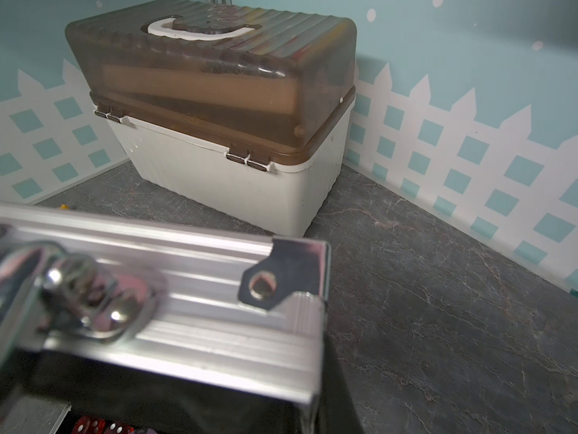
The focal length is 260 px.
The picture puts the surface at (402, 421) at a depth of 0.237 m.
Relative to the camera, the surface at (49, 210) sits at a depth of 0.093 m.
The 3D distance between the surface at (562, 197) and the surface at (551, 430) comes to 0.233 m.
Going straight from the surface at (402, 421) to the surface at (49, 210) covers 0.289 m.
